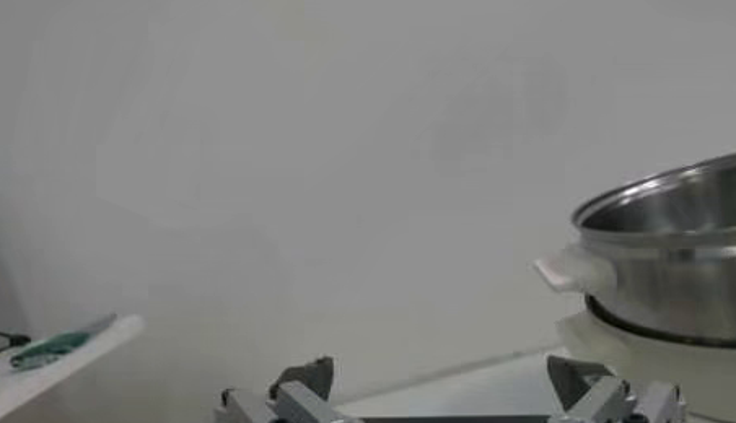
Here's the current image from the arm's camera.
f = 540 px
- Could you estimate how far the point at x=114, y=365 is from the camera?
Options: 774 millimetres | 507 millimetres
- 774 millimetres
- Could you tell me how far apart the point at x=21, y=178 and the point at x=114, y=365 really are?
Options: 142 millimetres | 283 millimetres | 565 millimetres | 1126 millimetres
- 283 millimetres
- Along the viewing direction, how far away is the point at x=417, y=321?
Options: 726 millimetres | 1579 millimetres
- 726 millimetres
- I'd like the distance from the camera to the point at x=217, y=220.
Options: 397 millimetres | 739 millimetres
- 739 millimetres
